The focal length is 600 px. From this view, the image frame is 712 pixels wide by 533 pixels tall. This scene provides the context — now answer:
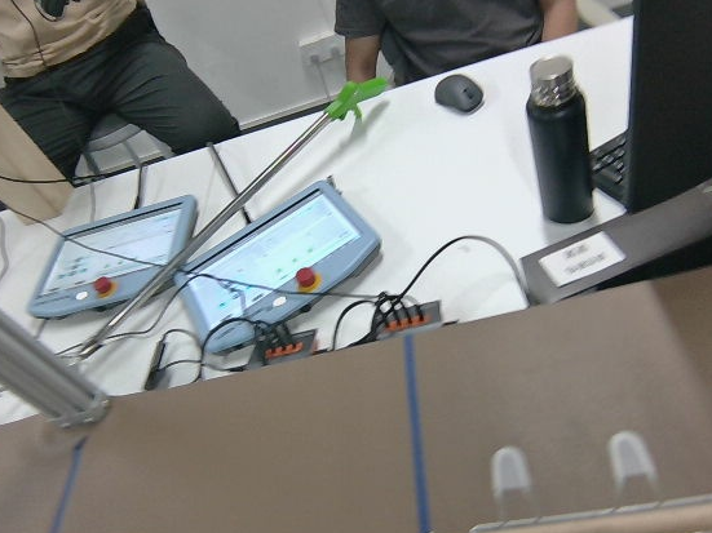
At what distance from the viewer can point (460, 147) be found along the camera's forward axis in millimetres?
991

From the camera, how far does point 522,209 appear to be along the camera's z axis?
0.849 meters

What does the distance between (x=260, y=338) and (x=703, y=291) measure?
1.697 feet

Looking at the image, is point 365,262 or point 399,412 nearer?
point 399,412

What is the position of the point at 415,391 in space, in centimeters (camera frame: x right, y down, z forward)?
(5.9, 12.4, 58.9)

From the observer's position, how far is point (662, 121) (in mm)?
525

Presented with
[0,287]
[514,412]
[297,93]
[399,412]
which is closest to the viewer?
[514,412]

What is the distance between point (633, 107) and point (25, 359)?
2.066 feet

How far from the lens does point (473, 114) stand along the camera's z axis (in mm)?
1040

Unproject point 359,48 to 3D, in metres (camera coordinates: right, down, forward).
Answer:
(0.010, -0.511, 1.407)

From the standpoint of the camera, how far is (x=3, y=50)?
1.499 meters

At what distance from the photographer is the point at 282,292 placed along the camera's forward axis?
843 millimetres

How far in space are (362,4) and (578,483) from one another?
45.01 inches

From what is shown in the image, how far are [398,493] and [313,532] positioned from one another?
0.274 ft

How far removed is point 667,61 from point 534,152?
0.877 feet

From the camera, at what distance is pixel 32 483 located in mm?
681

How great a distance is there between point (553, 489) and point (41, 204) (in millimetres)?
1175

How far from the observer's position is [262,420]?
0.630 metres

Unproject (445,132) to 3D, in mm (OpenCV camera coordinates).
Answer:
(154, -232, 1033)

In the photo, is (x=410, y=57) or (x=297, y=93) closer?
(x=410, y=57)

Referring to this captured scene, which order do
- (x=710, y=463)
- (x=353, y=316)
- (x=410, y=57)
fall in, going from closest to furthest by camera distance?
(x=710, y=463), (x=353, y=316), (x=410, y=57)

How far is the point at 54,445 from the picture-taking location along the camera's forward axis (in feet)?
2.317

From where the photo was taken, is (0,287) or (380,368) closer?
(380,368)
